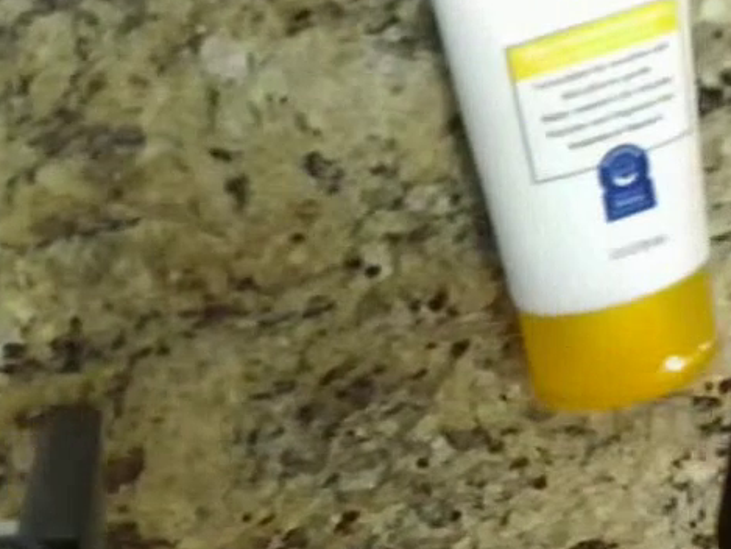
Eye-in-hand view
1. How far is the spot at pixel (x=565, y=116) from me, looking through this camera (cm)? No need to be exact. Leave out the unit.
24
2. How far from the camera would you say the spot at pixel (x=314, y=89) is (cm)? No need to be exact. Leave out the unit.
25
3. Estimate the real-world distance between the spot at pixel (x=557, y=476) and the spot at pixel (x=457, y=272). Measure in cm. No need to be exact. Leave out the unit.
7
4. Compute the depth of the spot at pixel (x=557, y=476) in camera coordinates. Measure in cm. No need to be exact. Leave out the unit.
31
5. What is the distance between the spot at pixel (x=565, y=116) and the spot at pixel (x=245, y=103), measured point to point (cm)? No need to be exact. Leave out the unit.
7
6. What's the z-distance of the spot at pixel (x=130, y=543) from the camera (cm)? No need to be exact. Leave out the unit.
29
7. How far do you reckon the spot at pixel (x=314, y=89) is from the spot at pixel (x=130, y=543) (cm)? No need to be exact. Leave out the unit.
13
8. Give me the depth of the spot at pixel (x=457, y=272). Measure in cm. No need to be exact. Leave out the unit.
28
